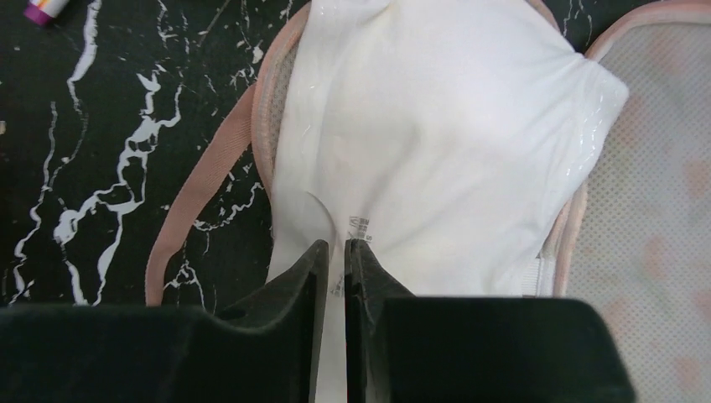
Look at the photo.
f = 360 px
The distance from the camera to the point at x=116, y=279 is 21.0 centimeters.
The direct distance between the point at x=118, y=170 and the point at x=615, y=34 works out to 30.0 centimeters.
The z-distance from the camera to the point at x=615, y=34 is 21.3 centimeters.
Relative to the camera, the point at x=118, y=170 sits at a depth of 20.5 centimeters.
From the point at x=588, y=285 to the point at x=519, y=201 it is 9.0 centimeters.
